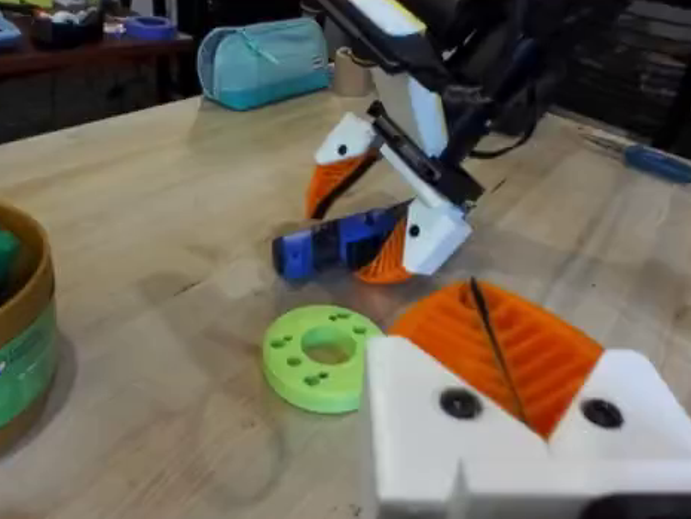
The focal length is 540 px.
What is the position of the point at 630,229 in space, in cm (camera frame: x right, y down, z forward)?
(33.1, -3.4, 63.0)

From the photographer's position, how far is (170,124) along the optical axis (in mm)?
692

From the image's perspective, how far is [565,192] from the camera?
0.691 meters

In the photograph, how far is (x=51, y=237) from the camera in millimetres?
463

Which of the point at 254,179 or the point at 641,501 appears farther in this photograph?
the point at 254,179

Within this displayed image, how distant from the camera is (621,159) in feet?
2.672

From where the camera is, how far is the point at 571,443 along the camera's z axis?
10.3cm

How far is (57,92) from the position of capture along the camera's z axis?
247.0 cm

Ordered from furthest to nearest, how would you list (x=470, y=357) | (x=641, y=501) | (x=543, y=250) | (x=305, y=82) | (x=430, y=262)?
(x=305, y=82)
(x=543, y=250)
(x=430, y=262)
(x=470, y=357)
(x=641, y=501)

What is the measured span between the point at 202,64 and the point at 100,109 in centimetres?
188.8

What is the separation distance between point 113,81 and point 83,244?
2.541 metres

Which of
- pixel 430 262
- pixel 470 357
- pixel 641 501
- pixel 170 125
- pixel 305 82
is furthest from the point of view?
pixel 305 82

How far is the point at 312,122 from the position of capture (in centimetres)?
76.4

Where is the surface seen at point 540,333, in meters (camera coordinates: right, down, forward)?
(0.051, 0.019, 0.142)

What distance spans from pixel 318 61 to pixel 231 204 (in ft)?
1.434

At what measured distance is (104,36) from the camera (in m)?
1.244

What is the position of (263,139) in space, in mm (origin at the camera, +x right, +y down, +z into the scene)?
(-105, -154, 694)

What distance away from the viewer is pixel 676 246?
0.614 meters

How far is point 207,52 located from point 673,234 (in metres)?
0.651

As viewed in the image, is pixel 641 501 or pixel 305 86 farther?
pixel 305 86

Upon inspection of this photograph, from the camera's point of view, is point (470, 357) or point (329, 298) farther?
point (329, 298)

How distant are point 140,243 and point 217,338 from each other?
0.141 meters

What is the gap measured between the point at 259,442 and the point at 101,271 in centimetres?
20.8
